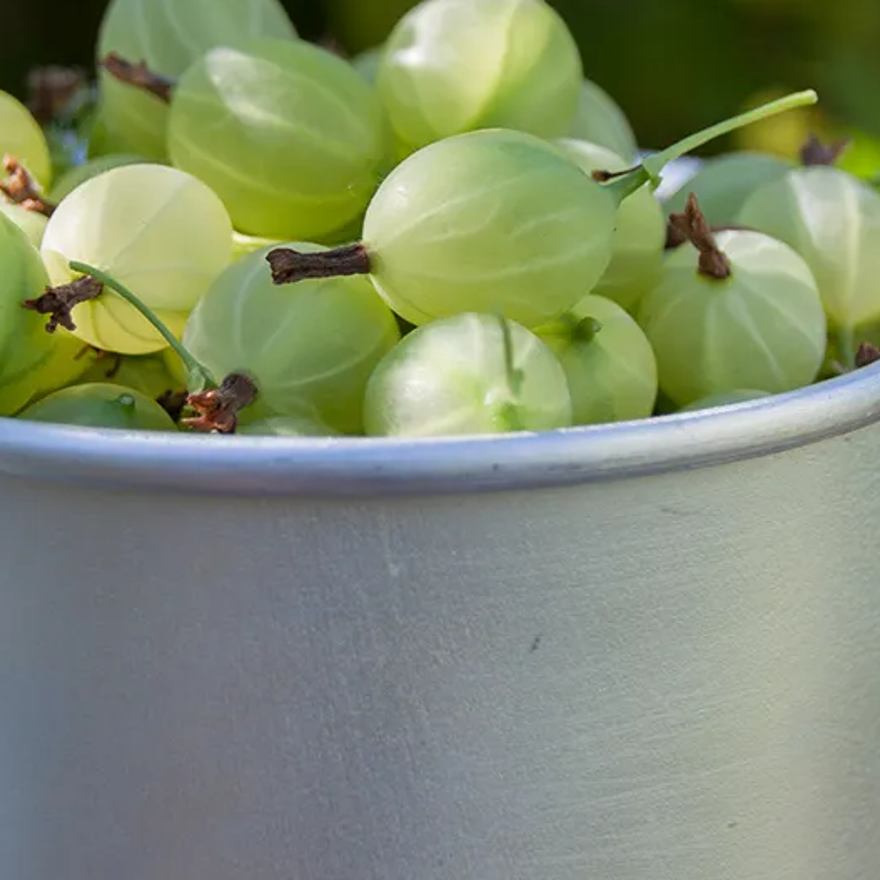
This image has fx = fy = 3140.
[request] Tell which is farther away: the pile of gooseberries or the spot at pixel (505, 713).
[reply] pile of gooseberries
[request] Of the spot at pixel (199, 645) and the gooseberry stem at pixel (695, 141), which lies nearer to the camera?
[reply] spot at pixel (199, 645)
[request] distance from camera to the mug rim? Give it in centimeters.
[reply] 19.4
